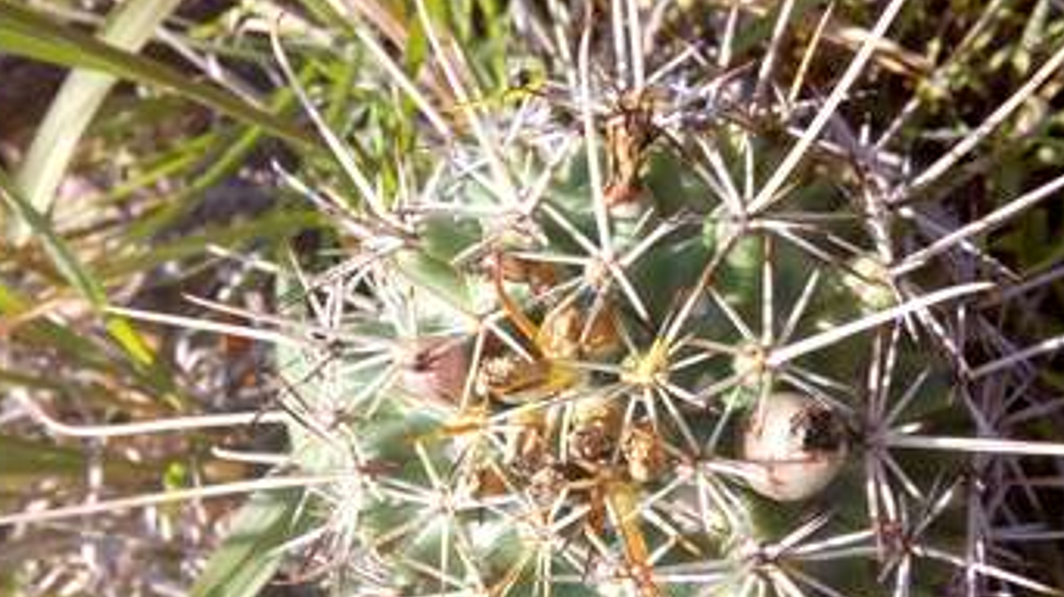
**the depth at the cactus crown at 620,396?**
0.299 m

